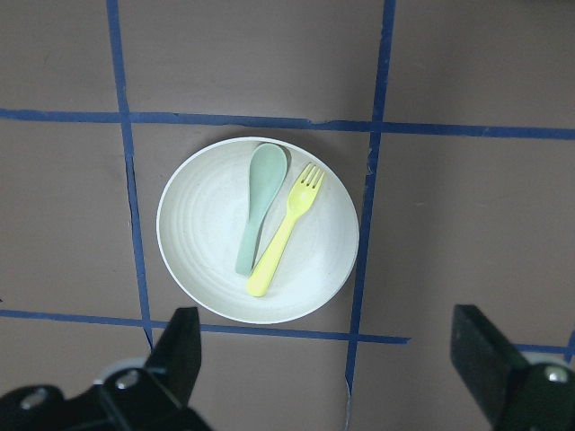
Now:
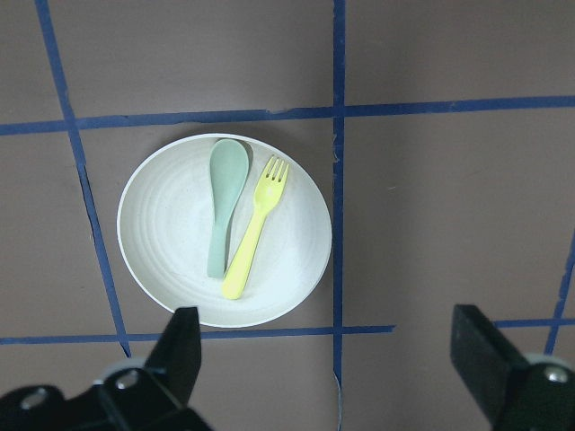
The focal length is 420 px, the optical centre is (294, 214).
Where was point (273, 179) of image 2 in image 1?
[308, 185]
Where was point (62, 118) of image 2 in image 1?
[117, 110]
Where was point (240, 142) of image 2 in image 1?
[281, 147]
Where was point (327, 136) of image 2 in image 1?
[363, 149]
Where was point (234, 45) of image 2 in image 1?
[285, 56]
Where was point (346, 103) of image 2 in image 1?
[384, 120]
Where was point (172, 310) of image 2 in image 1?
[198, 301]
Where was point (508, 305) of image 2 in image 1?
[523, 330]
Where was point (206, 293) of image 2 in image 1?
[231, 288]
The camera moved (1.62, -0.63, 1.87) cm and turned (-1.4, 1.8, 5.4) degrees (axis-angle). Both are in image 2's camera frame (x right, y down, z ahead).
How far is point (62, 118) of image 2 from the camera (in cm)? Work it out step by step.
In image 1: (117, 110)
Lens distortion: small
Corrected for the turn = (117, 110) rotated by (1.4, -1.8, -5.4) degrees = (90, 116)
Disparity in x = 90 - 62 = 28 px
Pixels from centre = 90 - 294 = -204 px
Depth = (focal length * move right - pixels from centre * move ahead) / disparity = (420 * 1.62 - (-204) * 1.87) / 28 = (680.4 - (-381.48)) / 28 = 1061.88 / 28 = 37.9 cm
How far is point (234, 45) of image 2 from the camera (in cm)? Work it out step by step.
In image 1: (285, 56)
Lens distortion: small
Corrected for the turn = (285, 56) rotated by (1.4, -1.8, -5.4) degrees = (256, 46)
Disparity in x = 256 - 234 = 22 px
Pixels from centre = 256 - 294 = -38 px
Depth = (focal length * move right - pixels from centre * move ahead) / disparity = (420 * 1.62 - (-38) * 1.87) / 22 = (680.4 - (-71.06)) / 22 = 751.46 / 22 = 34.2 cm
